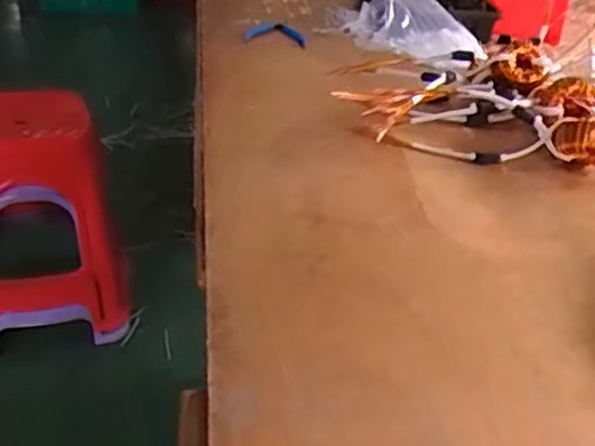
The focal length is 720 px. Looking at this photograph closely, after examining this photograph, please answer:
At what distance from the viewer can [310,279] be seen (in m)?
0.670

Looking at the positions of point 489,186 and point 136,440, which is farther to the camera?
point 136,440

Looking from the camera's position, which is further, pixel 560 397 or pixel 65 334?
pixel 65 334

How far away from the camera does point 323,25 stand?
1456 millimetres

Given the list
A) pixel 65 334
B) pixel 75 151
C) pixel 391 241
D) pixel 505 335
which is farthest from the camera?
pixel 65 334

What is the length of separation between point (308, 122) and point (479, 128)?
0.247 meters

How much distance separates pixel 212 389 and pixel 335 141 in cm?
48.3

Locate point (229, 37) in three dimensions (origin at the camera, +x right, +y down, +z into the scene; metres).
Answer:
(-0.119, -0.324, 1.256)

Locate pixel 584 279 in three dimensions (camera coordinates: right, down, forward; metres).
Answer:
(0.288, 0.057, 0.720)

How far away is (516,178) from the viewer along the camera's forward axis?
89.1 cm

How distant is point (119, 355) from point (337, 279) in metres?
1.164

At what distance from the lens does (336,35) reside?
136.5 cm

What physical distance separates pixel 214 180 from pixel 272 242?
0.488 feet

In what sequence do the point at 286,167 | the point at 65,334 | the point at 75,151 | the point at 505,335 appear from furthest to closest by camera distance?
the point at 65,334, the point at 75,151, the point at 286,167, the point at 505,335

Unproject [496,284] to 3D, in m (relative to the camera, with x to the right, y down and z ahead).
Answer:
(0.193, 0.059, 0.692)

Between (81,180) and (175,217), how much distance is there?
59.9cm

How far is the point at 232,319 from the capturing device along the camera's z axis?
1.993 feet

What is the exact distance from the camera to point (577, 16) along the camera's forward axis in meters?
1.658

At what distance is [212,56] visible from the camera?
1.133m

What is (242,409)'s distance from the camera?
0.521m

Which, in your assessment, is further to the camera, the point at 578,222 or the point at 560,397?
the point at 578,222

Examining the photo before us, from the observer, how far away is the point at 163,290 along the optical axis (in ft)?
6.028

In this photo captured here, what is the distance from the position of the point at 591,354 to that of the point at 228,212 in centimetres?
38.0
